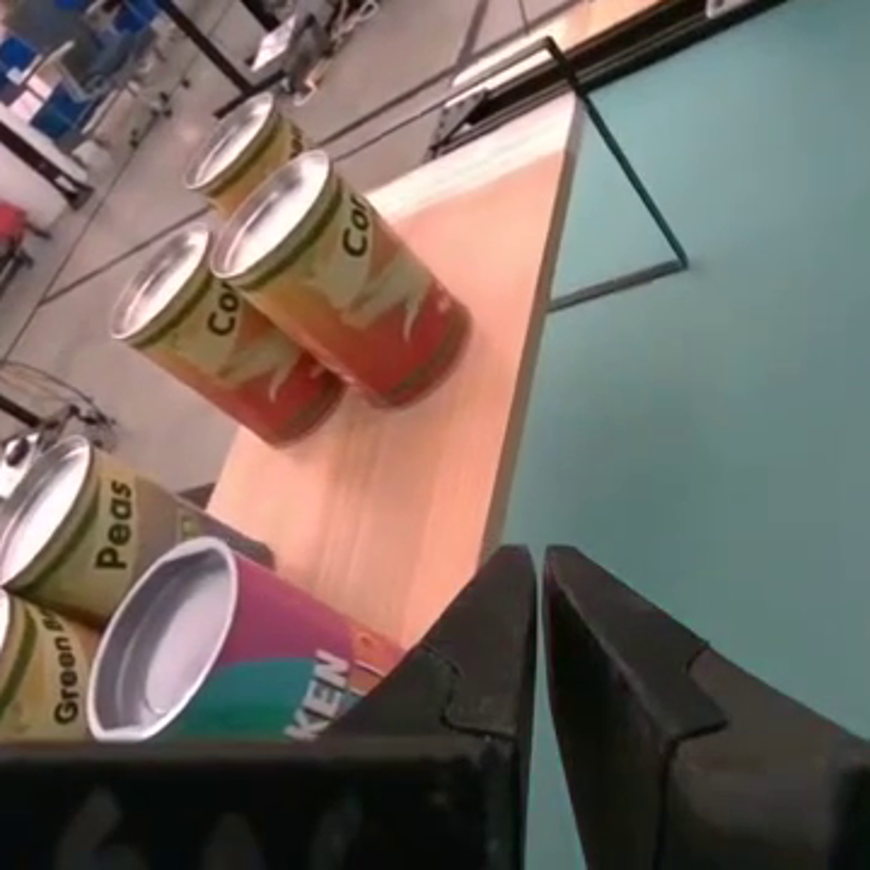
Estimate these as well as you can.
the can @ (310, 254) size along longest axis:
11.3 centimeters.
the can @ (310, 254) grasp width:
6.1 centimeters.
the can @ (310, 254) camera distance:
30.5 centimeters.
